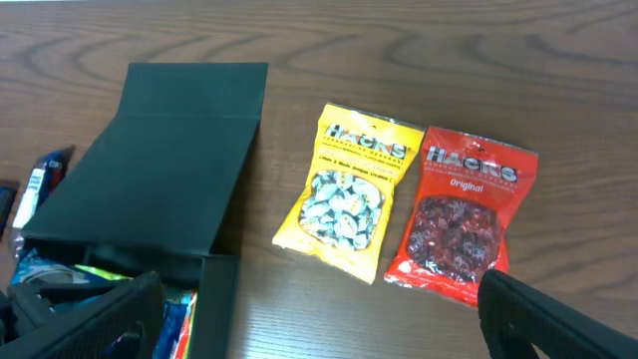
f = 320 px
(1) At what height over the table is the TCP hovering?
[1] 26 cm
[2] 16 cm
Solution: [1]
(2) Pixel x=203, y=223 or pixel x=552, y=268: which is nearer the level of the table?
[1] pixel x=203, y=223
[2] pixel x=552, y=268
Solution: [2]
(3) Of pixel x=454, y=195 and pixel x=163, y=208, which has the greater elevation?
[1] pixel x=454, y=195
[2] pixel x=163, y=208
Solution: [2]
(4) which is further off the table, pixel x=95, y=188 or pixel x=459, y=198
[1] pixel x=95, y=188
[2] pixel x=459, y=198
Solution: [1]
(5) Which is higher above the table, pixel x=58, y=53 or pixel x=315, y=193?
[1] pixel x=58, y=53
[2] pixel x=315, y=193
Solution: [2]
